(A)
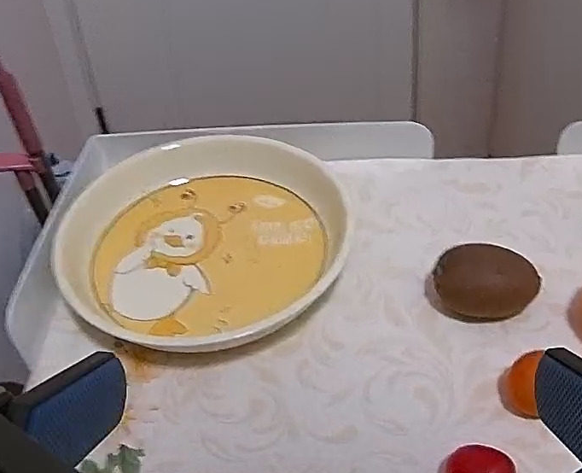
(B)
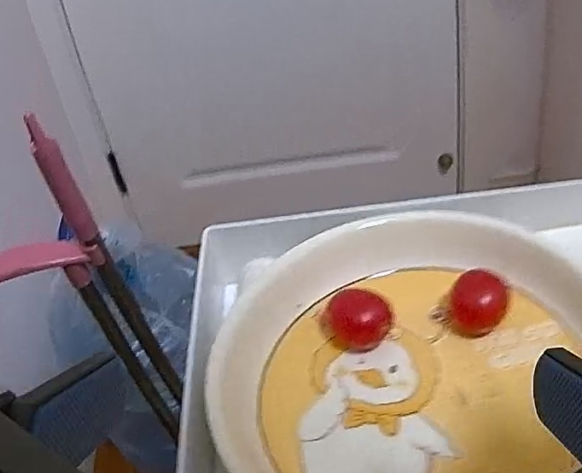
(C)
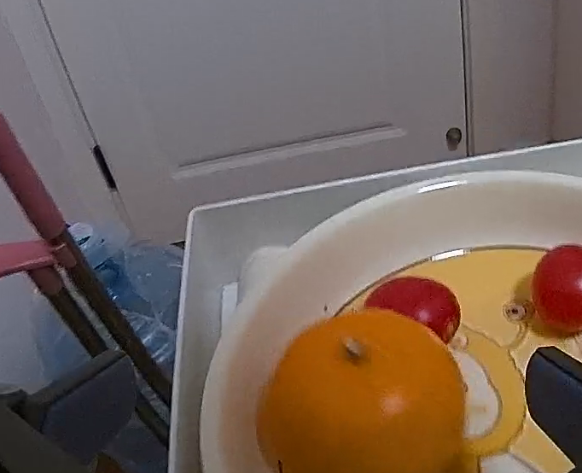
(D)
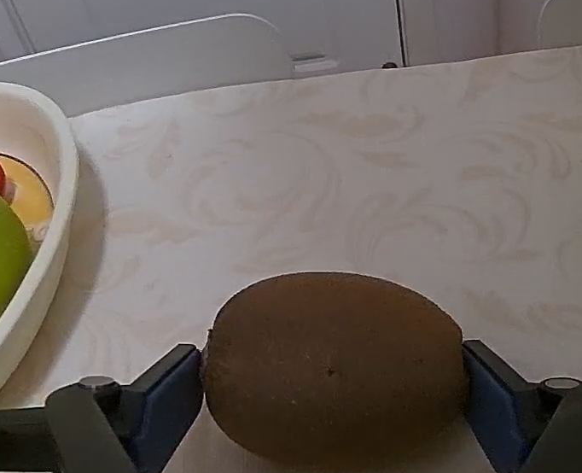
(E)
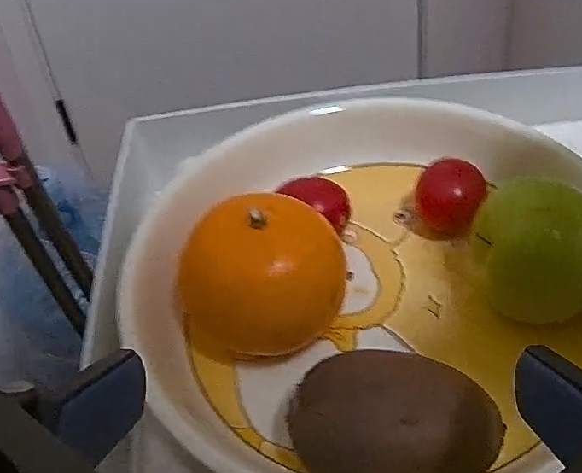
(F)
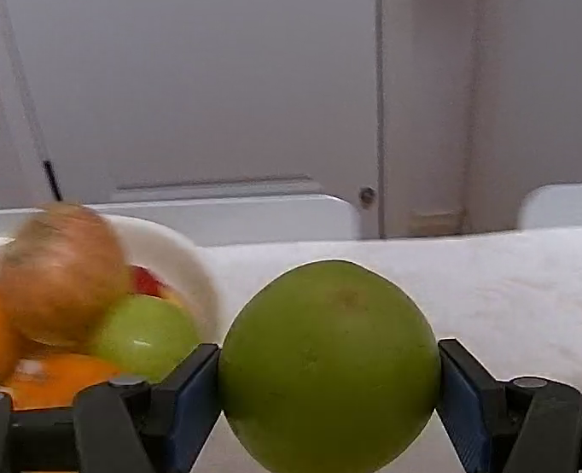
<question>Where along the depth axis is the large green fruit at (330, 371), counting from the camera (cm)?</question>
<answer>about 11.9 cm</answer>
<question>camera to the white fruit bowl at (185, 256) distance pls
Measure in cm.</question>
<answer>about 35.2 cm</answer>
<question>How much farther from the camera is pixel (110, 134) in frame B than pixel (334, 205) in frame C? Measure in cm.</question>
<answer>105.1 cm</answer>
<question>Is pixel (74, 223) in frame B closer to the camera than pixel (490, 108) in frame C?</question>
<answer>yes</answer>
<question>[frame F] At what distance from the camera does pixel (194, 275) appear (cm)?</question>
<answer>about 34.7 cm</answer>
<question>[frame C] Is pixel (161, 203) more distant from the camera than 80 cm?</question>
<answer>yes</answer>
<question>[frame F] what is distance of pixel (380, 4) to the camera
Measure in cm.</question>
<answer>about 114.1 cm</answer>
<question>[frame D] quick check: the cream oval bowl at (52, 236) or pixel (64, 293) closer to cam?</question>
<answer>the cream oval bowl at (52, 236)</answer>
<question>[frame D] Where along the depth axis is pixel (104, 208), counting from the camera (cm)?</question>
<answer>about 23.7 cm</answer>
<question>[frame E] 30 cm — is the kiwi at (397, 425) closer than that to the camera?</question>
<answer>yes</answer>
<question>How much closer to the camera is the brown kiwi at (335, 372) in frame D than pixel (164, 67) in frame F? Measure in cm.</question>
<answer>111.3 cm</answer>
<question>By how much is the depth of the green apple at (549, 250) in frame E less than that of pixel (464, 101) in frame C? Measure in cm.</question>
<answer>103.5 cm</answer>
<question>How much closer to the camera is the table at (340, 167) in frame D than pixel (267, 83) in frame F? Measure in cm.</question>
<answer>103.4 cm</answer>
